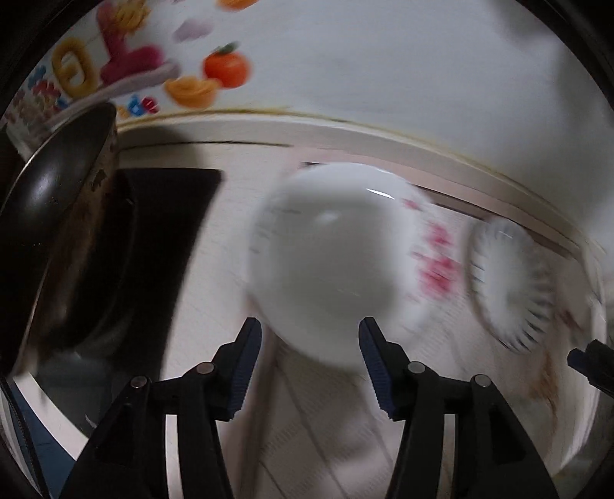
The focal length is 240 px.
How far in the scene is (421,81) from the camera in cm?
19.5

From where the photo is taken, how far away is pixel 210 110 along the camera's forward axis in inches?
11.10

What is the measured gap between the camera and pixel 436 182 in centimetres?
30.2

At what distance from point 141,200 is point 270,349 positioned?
266 mm

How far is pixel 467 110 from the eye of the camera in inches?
8.12

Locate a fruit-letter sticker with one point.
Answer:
(115, 65)

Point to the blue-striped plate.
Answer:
(510,284)

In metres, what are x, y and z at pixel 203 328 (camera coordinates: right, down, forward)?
(-0.109, 0.071, 0.223)

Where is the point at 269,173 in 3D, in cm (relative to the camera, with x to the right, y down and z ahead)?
(-5.1, -11.6, 29.2)

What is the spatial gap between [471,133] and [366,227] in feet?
0.718

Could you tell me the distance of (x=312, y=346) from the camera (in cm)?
21.7

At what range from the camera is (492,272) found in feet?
0.848

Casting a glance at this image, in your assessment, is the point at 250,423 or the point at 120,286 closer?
the point at 250,423

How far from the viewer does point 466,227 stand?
0.280m

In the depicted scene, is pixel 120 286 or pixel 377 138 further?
pixel 377 138

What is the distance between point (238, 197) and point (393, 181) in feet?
0.642

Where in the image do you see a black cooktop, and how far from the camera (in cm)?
[169,246], 24.7 cm

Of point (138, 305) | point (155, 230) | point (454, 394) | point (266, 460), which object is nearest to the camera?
point (454, 394)

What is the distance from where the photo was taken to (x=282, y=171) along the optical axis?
0.961 feet

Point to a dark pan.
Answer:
(50,238)

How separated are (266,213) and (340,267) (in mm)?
104
